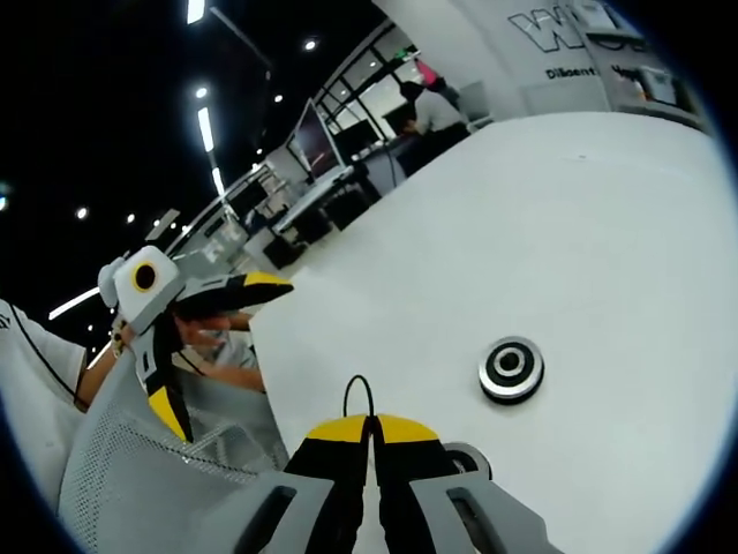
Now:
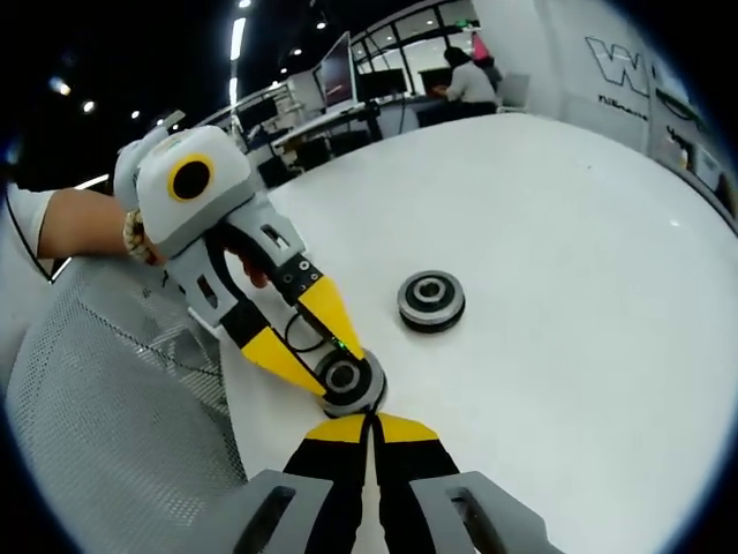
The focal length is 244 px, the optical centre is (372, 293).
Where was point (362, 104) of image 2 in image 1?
[351, 167]
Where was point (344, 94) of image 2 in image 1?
[328, 161]
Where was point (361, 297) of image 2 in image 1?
[434, 383]
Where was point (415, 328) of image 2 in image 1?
[501, 402]
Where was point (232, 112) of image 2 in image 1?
[223, 202]
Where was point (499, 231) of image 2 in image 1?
[541, 266]
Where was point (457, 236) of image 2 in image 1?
[504, 286]
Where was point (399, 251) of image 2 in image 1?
[454, 321]
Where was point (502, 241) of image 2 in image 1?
[548, 277]
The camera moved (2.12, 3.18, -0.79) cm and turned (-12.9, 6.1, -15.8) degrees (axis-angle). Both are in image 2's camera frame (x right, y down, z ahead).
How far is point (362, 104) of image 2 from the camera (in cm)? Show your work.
Match in image 1: (351, 167)
Lens distortion: too large to triangulate
Depth: about 49.6 cm
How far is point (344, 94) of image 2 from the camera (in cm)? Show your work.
Match in image 1: (328, 161)
Lens distortion: too large to triangulate
Depth: about 51.8 cm
